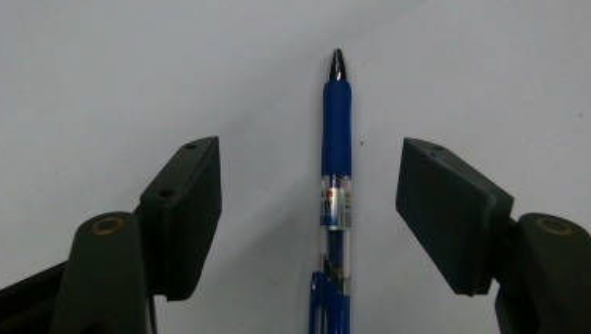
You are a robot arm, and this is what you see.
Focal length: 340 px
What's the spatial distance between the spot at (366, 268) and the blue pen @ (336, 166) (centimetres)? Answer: 4.1
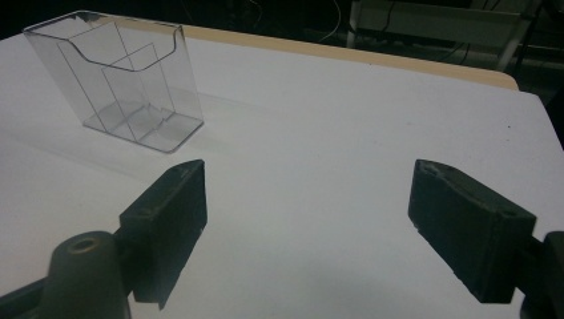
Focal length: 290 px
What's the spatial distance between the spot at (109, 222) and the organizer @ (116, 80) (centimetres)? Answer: 11.3
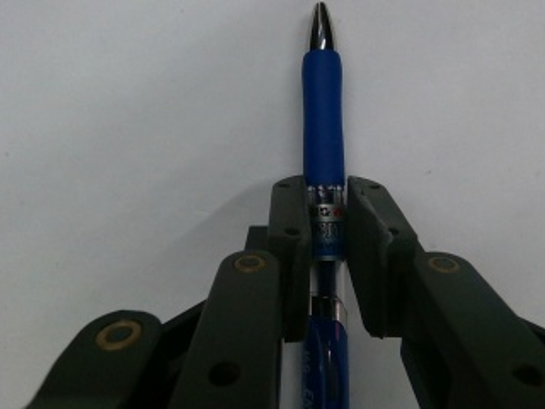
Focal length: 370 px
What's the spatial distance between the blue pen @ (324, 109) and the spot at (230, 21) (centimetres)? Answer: 4.8
